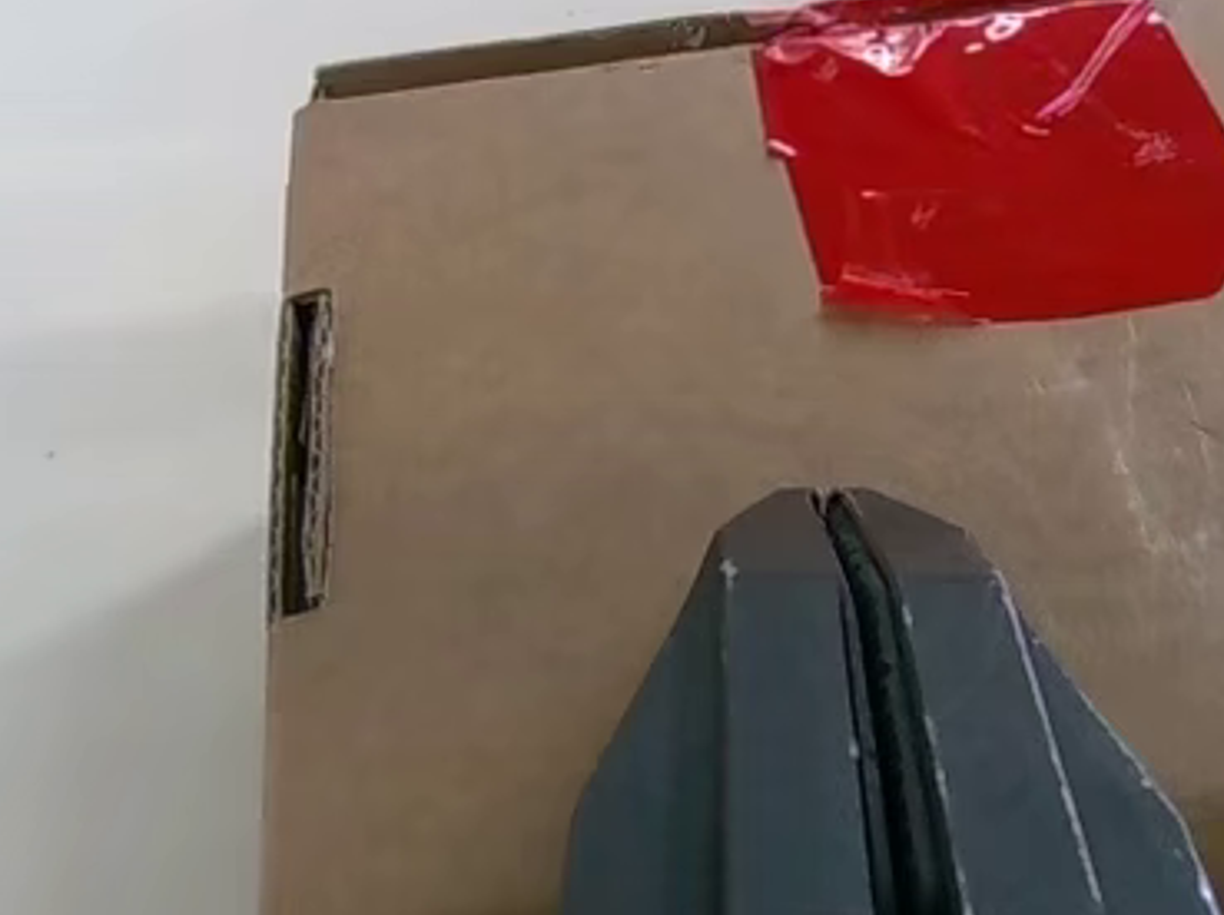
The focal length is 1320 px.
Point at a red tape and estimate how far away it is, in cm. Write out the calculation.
Position in the image: (1006, 154)
Edge pixels: (796, 193), (1215, 109)
Size in the image = sqrt((1215 - 796)**2 + (193 - 109)**2) = 427 px
Actual size ~ 4.1 cm
Depth = focal length * actual size / size in the image = 1320 * 4.1 / 427 = 12.7 cm
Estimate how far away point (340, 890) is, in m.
0.087
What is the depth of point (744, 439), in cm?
10.7
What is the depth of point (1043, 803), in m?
0.061
